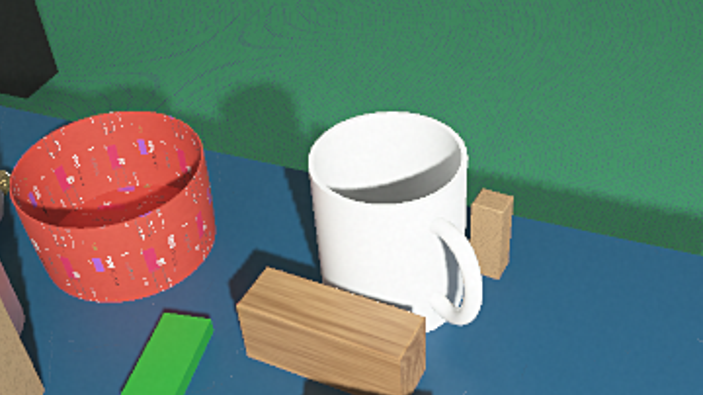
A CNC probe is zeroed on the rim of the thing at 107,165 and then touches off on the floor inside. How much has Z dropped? 62 millimeters
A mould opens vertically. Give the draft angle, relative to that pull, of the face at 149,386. 90°
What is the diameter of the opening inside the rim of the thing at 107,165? 121 millimeters
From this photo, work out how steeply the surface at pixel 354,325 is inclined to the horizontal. 0°
